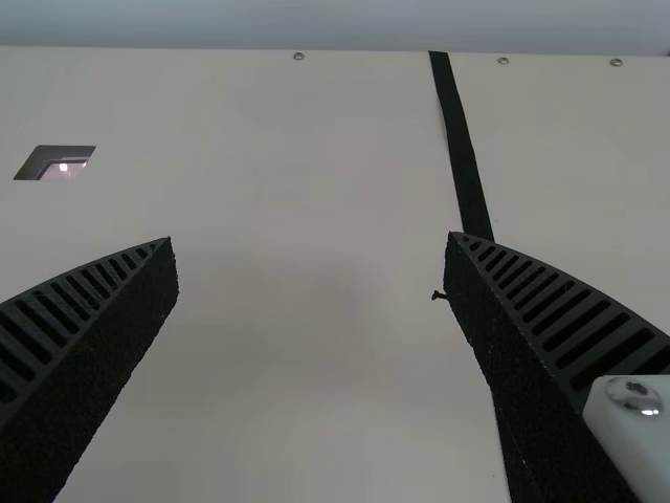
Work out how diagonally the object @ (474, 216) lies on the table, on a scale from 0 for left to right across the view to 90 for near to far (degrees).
about 88°

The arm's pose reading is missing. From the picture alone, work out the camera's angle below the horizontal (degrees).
about 53°

